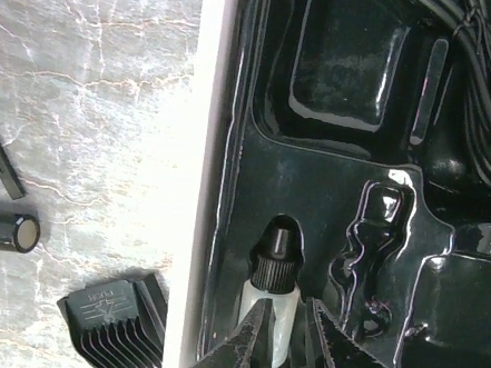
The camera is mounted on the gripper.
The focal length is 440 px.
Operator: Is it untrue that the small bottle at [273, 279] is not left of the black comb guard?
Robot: no
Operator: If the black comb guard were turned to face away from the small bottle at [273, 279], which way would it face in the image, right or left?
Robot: left
